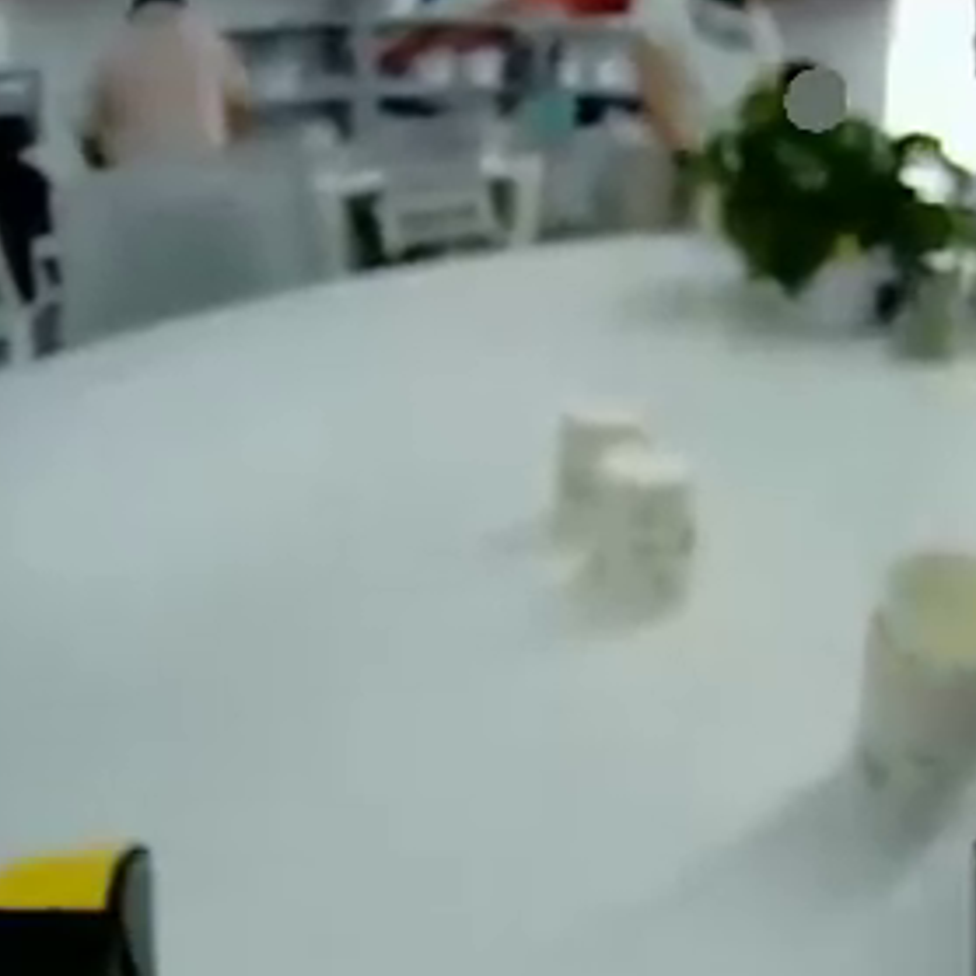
Measuring in pixels up from the bottom edge of the photo, is the small cup at (645,488) at a greater height than the green plant at (806,197)?
No
Suppose a detector swapped the horizontal pixel positions of the small cup at (645,488) and the green plant at (806,197), with x growing rightward. Would the x-value it gives the green plant at (806,197) be too small or too large?
Too small
If this photo were flipped top to bottom, which half would the small cup at (645,488) appear in, right or left?
Right
